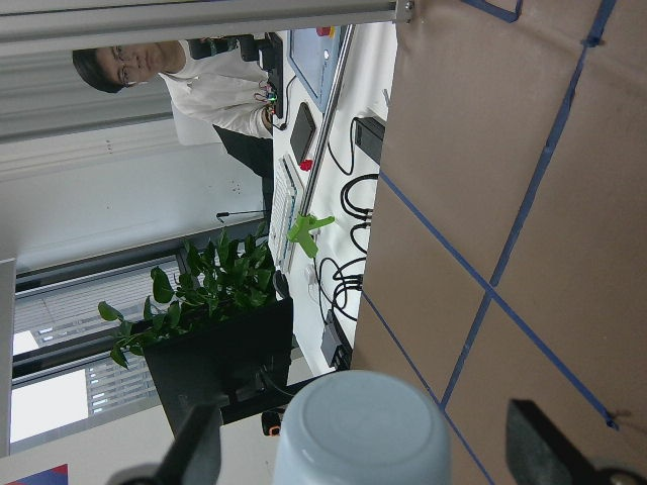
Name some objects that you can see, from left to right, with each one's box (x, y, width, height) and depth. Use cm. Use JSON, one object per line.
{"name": "black computer monitor", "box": [145, 298, 148, 136], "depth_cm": 103.9}
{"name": "white keyboard", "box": [268, 154, 35, 119], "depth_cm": 120.1}
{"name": "green plastic clamp", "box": [287, 214, 48, 44], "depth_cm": 98.1}
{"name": "black smartphone", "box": [290, 102, 26, 62], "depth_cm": 105.0}
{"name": "black power adapter", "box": [320, 310, 33, 60], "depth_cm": 115.8}
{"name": "black power adapter", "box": [355, 117, 30, 48], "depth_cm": 74.4}

